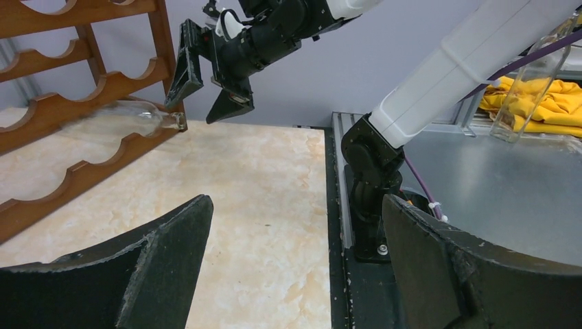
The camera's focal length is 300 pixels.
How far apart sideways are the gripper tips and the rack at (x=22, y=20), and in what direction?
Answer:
305 mm to the left.
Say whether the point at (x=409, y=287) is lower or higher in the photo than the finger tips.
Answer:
Lower.
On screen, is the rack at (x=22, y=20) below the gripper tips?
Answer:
No.
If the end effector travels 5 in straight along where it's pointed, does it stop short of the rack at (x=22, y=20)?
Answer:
Yes.
